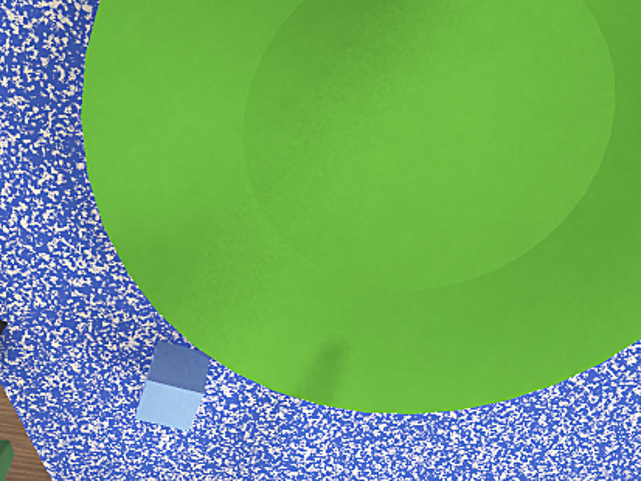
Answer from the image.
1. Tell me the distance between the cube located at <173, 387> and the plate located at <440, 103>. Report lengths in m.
0.141 m
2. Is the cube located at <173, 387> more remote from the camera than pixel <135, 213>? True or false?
true
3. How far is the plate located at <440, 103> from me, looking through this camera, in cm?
18.6 cm
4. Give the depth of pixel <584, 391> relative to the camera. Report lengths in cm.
26.5 cm
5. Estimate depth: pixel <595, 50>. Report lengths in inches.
7.1 in
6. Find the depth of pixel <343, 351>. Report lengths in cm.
22.6 cm
